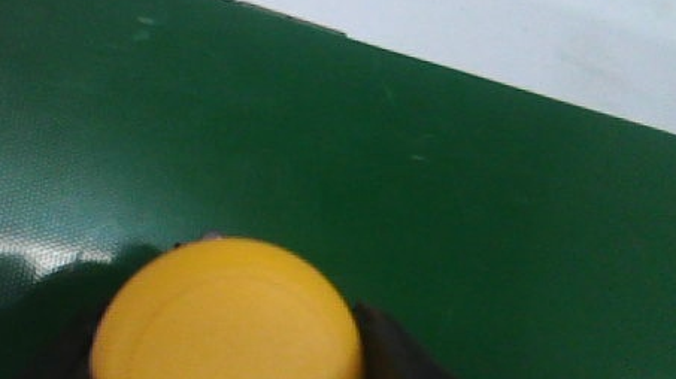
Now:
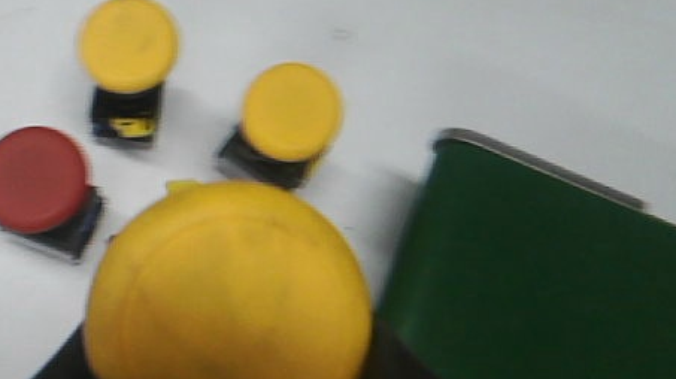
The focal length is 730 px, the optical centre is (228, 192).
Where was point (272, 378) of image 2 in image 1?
moved
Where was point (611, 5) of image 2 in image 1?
out of view
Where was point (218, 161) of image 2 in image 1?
out of view
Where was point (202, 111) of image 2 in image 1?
out of view
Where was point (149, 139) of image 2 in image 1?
out of view
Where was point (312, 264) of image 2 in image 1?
moved
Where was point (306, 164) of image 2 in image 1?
out of view
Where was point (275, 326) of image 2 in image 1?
moved
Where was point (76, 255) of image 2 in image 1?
out of view
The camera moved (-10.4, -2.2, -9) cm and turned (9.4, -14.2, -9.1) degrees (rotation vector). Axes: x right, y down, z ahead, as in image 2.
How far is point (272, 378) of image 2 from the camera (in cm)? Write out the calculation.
Same point in image 1: it moved, so can't triangulate
Depth ≈ 10.0 cm
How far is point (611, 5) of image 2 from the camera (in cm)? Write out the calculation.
Same point in image 1: out of view, so can't triangulate
Depth ≈ 38.1 cm
